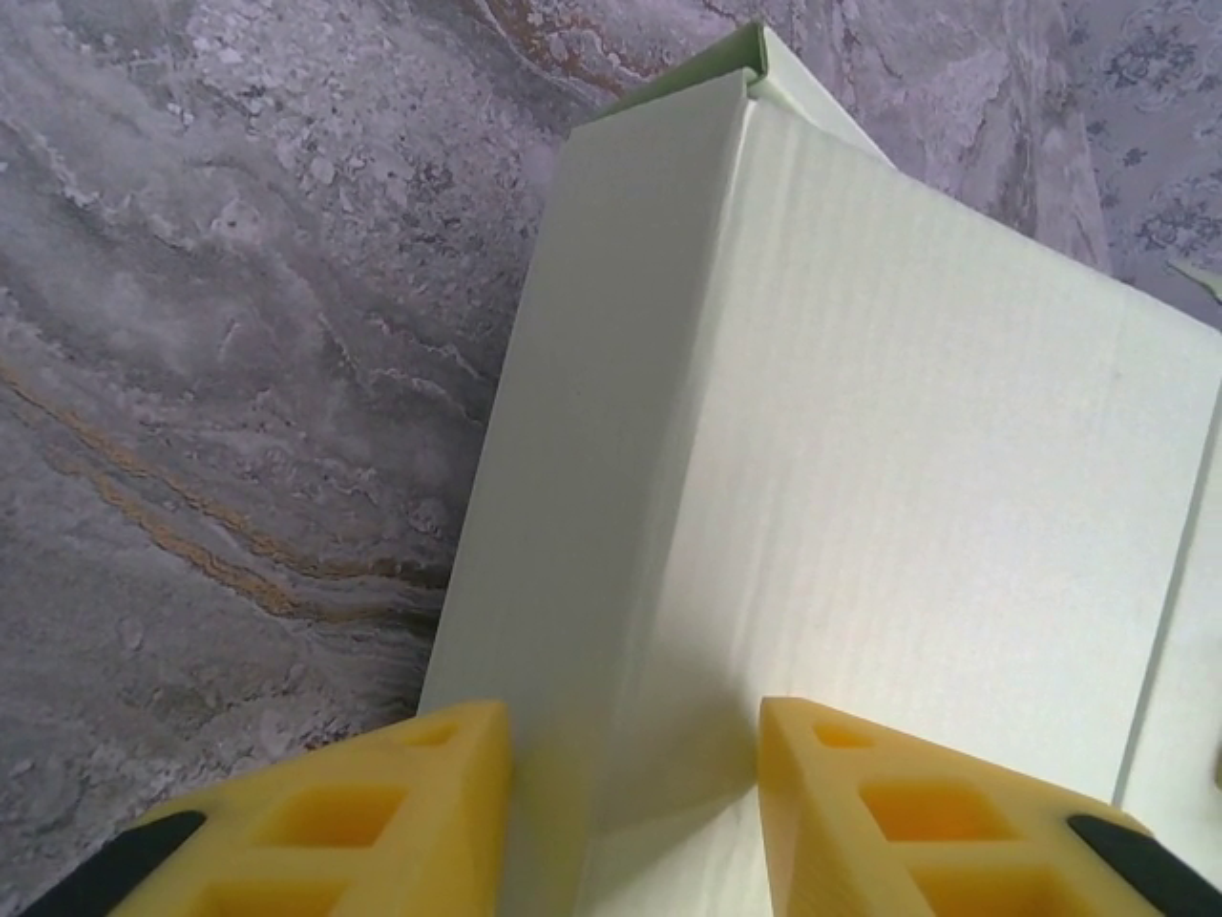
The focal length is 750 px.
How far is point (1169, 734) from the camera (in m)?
0.13
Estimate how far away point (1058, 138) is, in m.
0.43
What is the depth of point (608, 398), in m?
0.10
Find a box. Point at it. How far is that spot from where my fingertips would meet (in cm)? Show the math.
Where the fingertips would meet: at (630, 741), depth ≈ 9.3 cm
Box: at (837, 447), depth ≈ 9.9 cm
Forward = object depth - fingertip depth = 9.9 - 9.3 = 0.6 cm
Right of the fingertips ≈ 2.7 cm
Down from the fingertips ≈ -3.7 cm
Distance = √(forward² + right² + down²) = √(0.6² + 2.7² + (-3.7)²) = 4.6 cm
